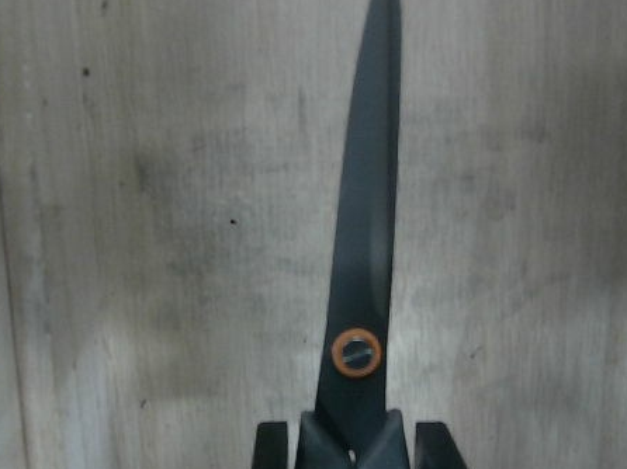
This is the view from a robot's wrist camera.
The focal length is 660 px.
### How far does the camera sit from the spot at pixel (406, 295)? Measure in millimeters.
196 millimeters.

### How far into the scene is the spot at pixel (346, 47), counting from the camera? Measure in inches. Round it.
7 inches.

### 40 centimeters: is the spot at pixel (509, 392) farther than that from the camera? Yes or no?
No.

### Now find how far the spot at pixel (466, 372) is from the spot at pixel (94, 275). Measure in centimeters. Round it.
11 centimeters.

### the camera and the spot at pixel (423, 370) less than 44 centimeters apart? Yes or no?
Yes.

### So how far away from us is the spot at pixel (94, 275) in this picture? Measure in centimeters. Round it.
19 centimeters.

